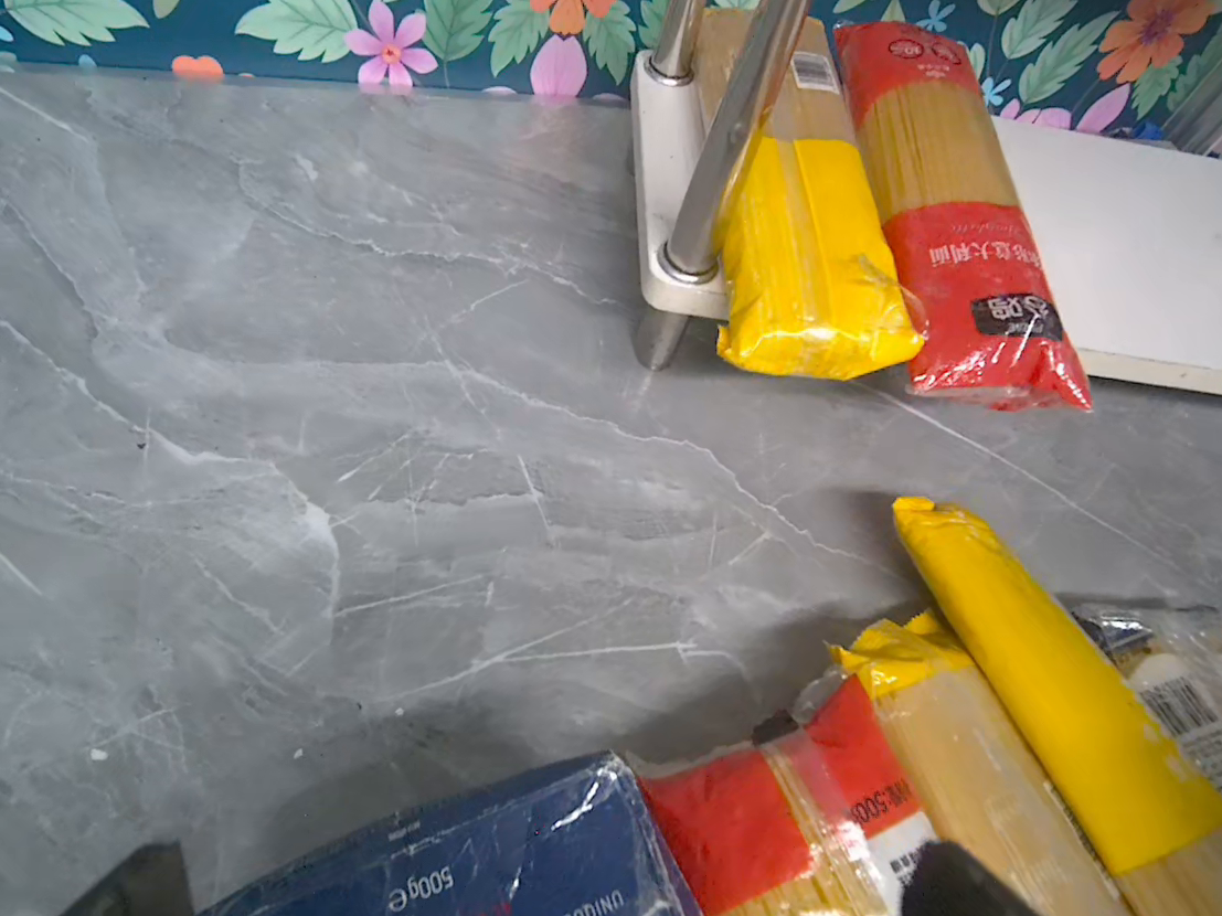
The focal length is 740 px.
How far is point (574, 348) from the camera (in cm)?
41.3
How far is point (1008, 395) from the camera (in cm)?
33.7
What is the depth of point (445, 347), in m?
0.397
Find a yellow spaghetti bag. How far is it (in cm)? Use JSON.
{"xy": [820, 321], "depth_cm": 31.6}
